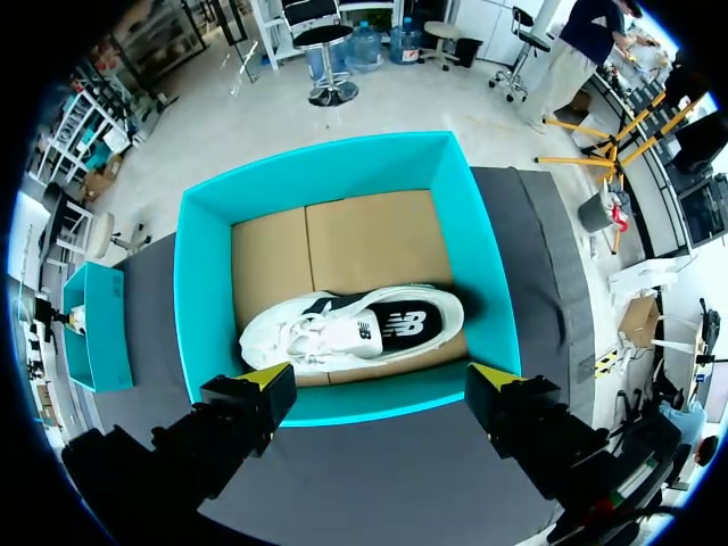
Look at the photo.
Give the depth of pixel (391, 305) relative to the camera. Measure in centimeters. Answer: I'd estimate 28.6 cm.
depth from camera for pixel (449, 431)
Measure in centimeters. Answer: That's 31.9 cm.
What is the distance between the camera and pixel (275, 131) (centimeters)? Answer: Somewhere near 131.5 cm.
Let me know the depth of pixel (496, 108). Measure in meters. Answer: 1.412 m from the camera.
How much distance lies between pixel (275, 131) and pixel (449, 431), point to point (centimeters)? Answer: Around 183.3 cm, point to point.
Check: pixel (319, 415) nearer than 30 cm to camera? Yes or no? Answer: yes
